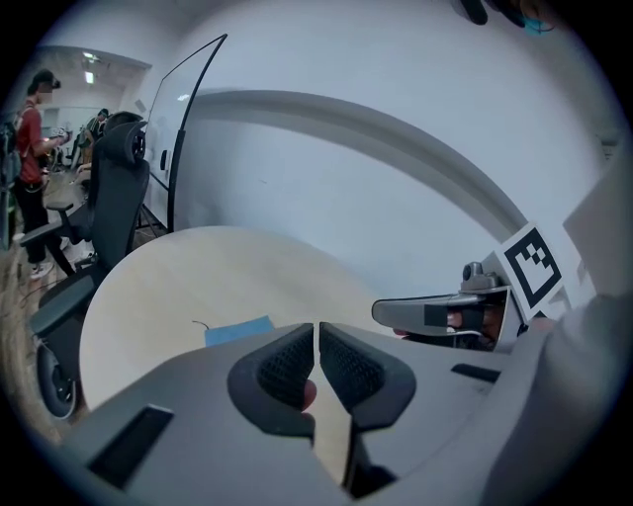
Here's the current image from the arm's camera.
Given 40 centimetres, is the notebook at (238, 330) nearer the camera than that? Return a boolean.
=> True
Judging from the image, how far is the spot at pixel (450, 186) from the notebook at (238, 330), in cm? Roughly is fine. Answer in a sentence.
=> From the spot at pixel (450, 186) to the notebook at (238, 330) it is 113 centimetres.
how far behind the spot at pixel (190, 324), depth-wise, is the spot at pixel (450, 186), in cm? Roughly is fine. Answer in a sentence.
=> Seen from the camera, the spot at pixel (450, 186) lies further off than the spot at pixel (190, 324) by about 38 centimetres.
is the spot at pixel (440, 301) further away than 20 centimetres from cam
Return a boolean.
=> False
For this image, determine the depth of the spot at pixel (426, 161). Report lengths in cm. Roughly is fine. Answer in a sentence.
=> Looking through the camera, the spot at pixel (426, 161) is about 63 centimetres away.
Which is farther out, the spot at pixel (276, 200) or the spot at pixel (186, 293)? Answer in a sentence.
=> Of the spot at pixel (276, 200) and the spot at pixel (186, 293), the more distant from the viewpoint is the spot at pixel (276, 200).
